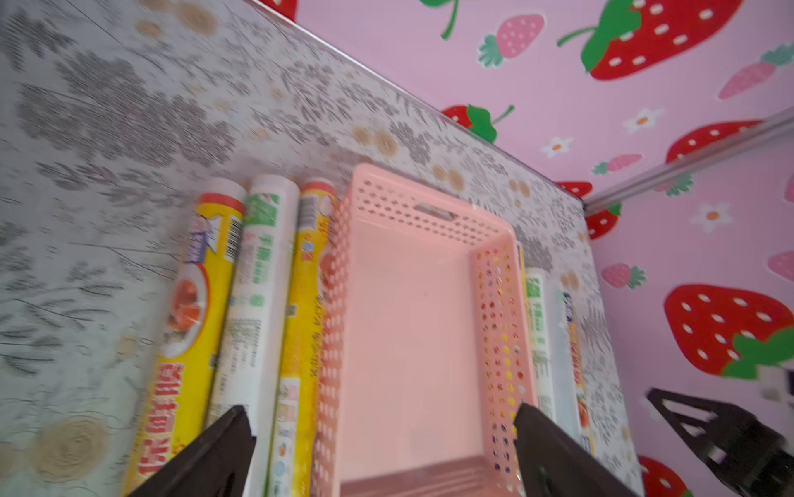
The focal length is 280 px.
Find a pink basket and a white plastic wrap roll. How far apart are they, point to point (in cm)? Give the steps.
Pink basket: at (426, 371), depth ≈ 35.1 cm
White plastic wrap roll: at (246, 375), depth ≈ 22.0 cm
Difference in the image plane ≈ 16.8 cm
Depth difference = 35.1 - 22.0 = 13.1 cm
Distance = sqrt(difference in the image plane^2 + depth difference^2) = sqrt(16.8^2 + 13.1^2) = 21.3 cm
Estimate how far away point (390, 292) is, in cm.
35.4
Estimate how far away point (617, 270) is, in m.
0.716
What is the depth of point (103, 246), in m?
0.230
